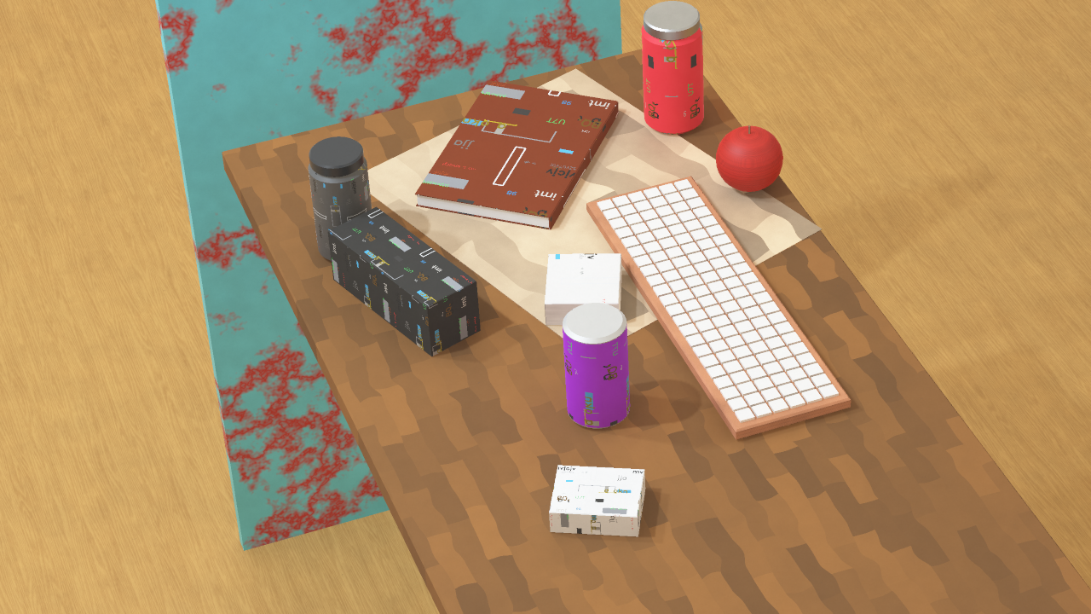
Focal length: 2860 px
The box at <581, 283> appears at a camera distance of 10.2 ft.
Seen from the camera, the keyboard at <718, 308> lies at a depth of 10.2 ft.
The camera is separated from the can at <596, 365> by 9.6 ft.
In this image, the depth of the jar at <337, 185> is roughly 10.3 ft.
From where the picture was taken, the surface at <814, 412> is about 9.7 ft away.
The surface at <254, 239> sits 12.4 ft from the camera.
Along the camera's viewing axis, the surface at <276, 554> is 13.4 ft out.
